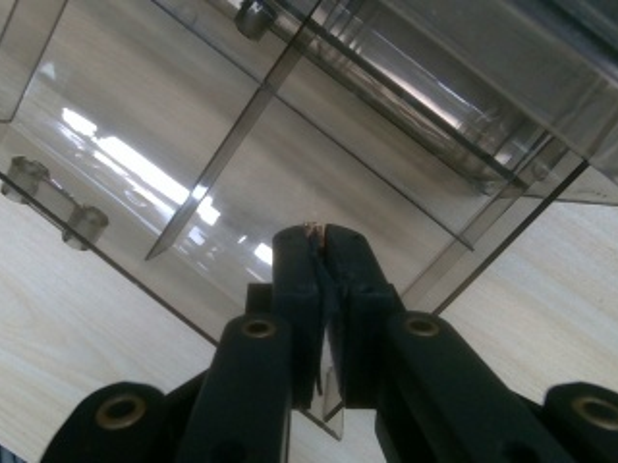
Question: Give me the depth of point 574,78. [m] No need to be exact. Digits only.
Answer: 0.07

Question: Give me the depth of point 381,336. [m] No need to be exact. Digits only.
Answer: 0.07

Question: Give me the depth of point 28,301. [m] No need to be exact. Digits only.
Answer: 0.17

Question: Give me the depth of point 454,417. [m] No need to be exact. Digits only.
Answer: 0.05

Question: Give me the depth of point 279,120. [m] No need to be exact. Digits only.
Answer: 0.16

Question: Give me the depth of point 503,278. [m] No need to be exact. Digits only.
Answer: 0.17

